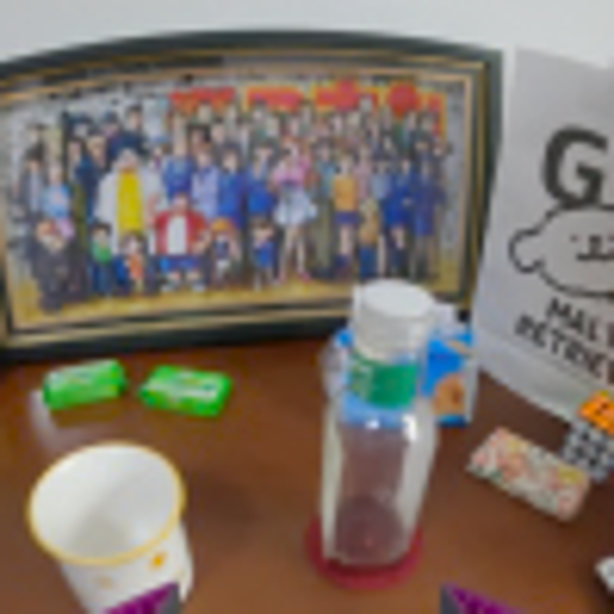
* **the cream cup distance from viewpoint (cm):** 33.9
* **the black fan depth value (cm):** Not visible.
